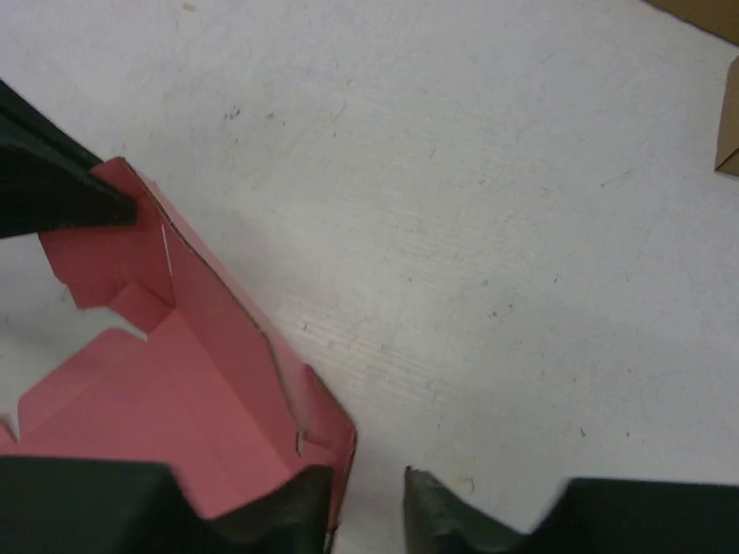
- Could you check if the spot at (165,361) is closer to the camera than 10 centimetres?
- No
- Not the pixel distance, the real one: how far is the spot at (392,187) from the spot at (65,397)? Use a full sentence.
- From the spot at (392,187) to the spot at (65,397) it is 21.1 centimetres.
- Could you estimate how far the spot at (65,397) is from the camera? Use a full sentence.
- The distance from the camera to the spot at (65,397) is 23.7 centimetres.
